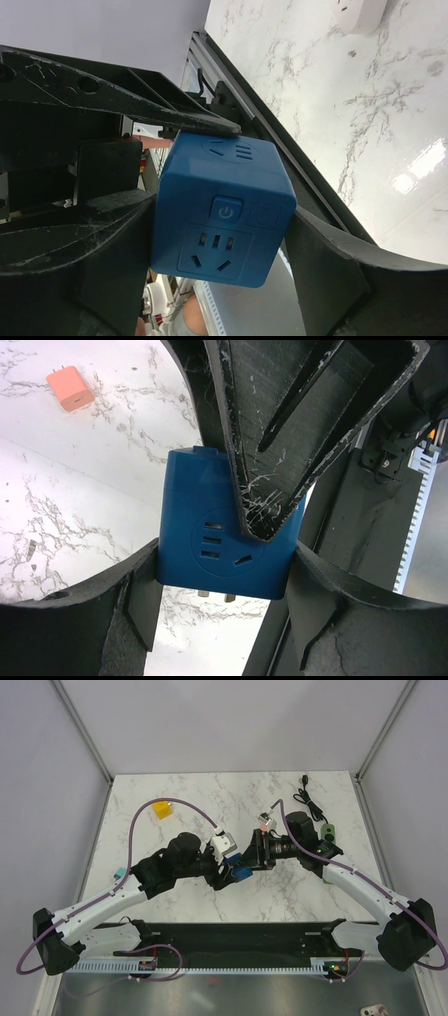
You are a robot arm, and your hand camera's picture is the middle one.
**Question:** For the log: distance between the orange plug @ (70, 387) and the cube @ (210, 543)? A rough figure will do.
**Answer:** Close to 35 cm.

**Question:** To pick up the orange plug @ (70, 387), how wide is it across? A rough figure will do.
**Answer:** Roughly 4 cm.

